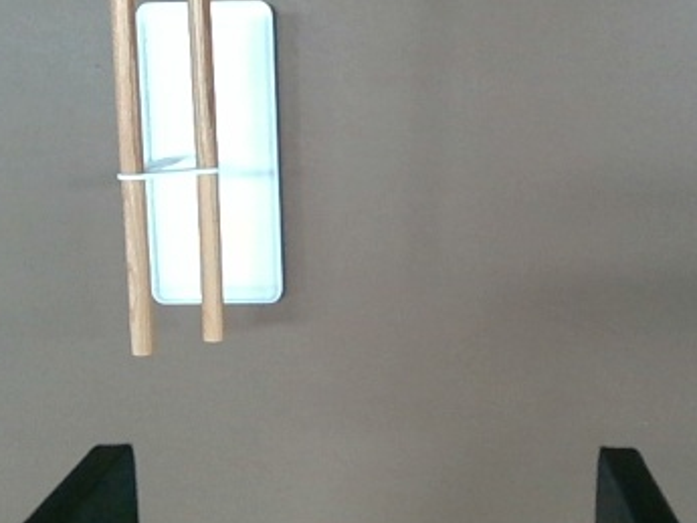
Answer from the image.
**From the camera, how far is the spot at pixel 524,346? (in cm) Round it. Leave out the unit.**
65

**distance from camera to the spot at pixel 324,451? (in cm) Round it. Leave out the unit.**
68

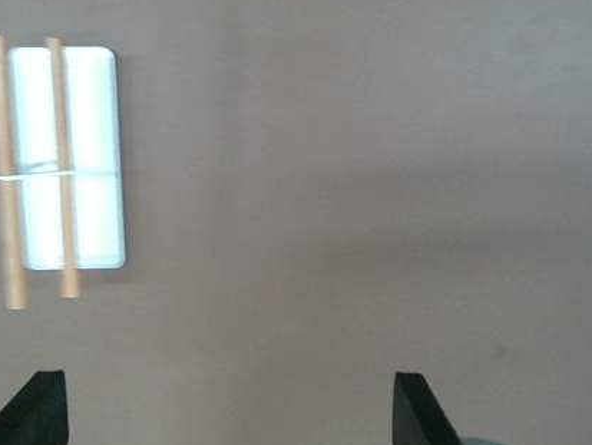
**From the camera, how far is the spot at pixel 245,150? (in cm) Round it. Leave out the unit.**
62

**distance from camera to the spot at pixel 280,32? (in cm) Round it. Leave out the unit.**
60

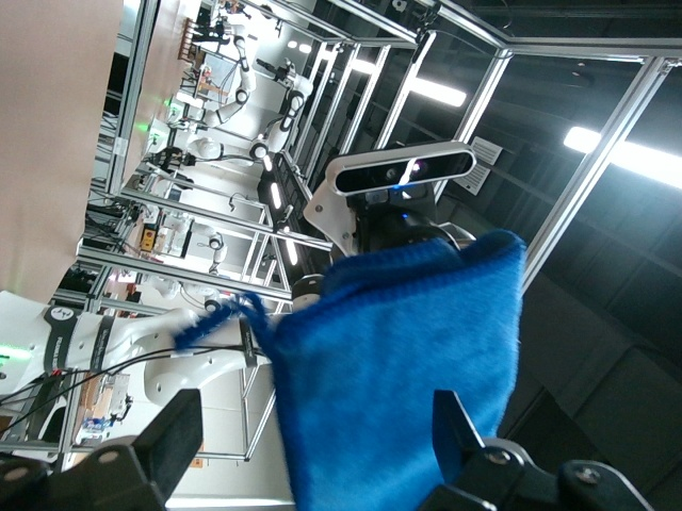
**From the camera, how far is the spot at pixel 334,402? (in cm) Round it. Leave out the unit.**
18

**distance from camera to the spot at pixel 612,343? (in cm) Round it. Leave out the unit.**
230

